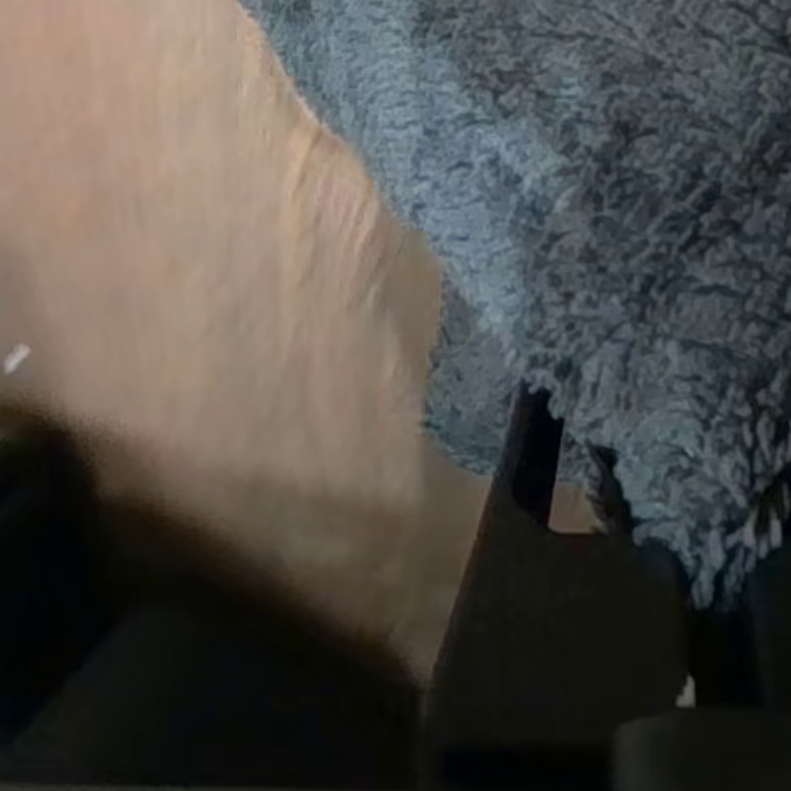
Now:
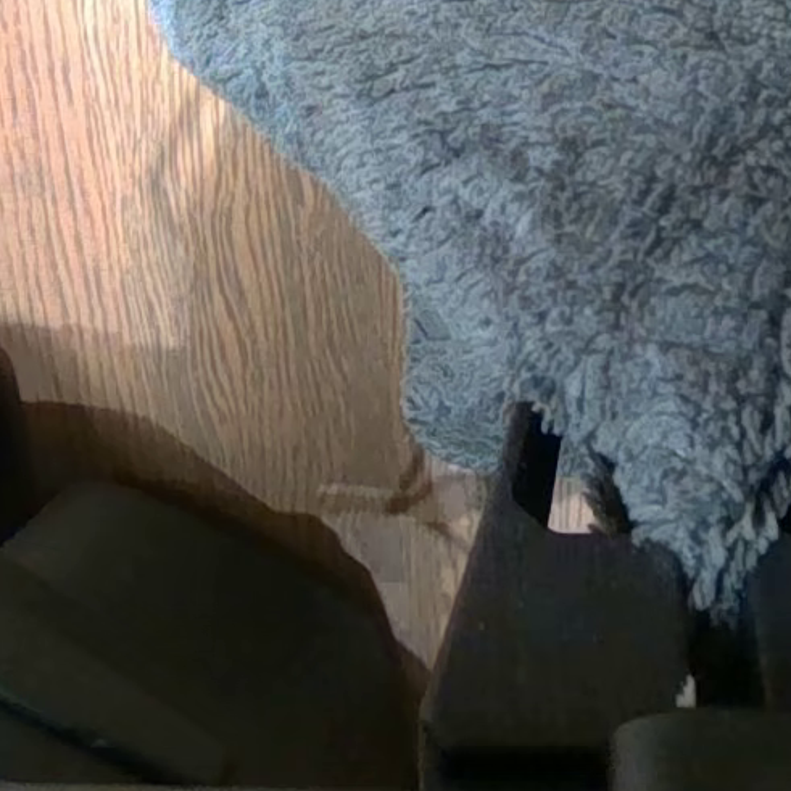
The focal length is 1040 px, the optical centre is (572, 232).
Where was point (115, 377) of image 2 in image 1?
[192, 498]
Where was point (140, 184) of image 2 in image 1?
[222, 321]
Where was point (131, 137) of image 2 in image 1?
[213, 277]
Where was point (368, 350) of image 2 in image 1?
[446, 503]
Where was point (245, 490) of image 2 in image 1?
[316, 605]
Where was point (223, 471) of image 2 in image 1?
[295, 585]
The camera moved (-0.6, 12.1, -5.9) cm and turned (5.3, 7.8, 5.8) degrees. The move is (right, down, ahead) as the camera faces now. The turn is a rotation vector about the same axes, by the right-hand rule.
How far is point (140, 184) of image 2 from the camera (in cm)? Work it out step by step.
Match in image 1: (222, 321)
Lens distortion: small
With the camera's turn undone = (222, 321) rotated by (-5.3, -7.8, -5.8) degrees = (66, 472)
Parallax in y = 472 − 184 = 288 px
Pixels from centre = 472 − 232 = 240 px
Depth = (focal length × move down − pixels from centre × move ahead) ÷ parallax = (1040 × 12.1 − 240 × (-5.9)) ÷ 288 = (12584 − (-1416)) ÷ 288 = 14000 ÷ 288 = 48.6 cm
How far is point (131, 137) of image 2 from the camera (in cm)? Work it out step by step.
Match in image 1: (213, 277)
Lens distortion: small
With the camera's turn undone = (213, 277) rotated by (-5.3, -7.8, -5.8) degrees = (53, 426)
Parallax in y = 426 − 137 = 289 px
Pixels from centre = 426 − 232 = 194 px
Depth = (focal length × move down − pixels from centre × move ahead) ÷ parallax = (1040 × 12.1 − 194 × (-5.9)) ÷ 289 = (12584 − (-1144.6)) ÷ 289 = 13728.6 ÷ 289 = 47.5 cm
